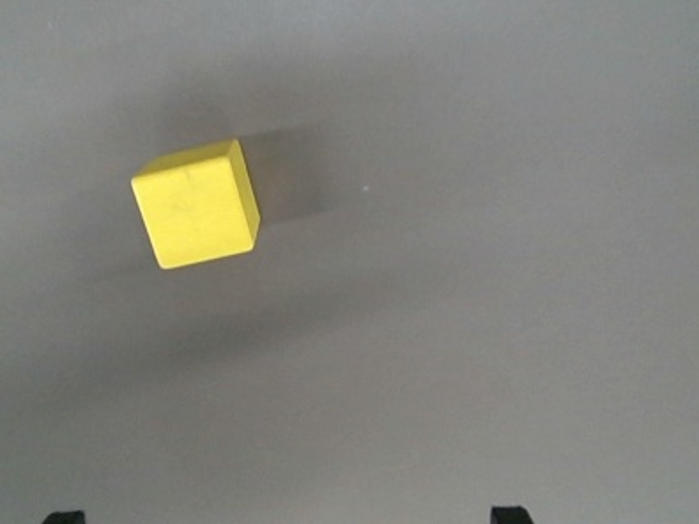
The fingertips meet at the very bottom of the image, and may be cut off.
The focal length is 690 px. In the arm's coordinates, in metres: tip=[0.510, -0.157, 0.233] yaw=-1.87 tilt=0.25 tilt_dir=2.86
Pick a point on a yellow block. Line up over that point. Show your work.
Yellow block: at (195, 197)
Spot straight below the gripper: (310, 220)
Gap right in the picture: about -0.055 m
Gap up in the picture: about 0.028 m
Picture right, in the arm's axes = (cos(yaw), sin(yaw)) = (cos(-1.87), sin(-1.87)) = (-0.295, -0.956)
Picture up, in the arm's axes = (-sin(yaw), cos(yaw)) = (0.956, -0.295)
Move = gap right * picture right + gap up * picture up = -0.055 * (-0.295, -0.956) + 0.028 * (0.956, -0.295) = (0.043, 0.044) m
Target = tip + move = (0.510, -0.157) + (0.043, 0.044) = (0.553, -0.113) m
Distance to move = sqrt(0.043^2 + 0.044^2) = 0.062 m
Already lined up (within 0.02 m)? 0.062 >= 0.02, so no
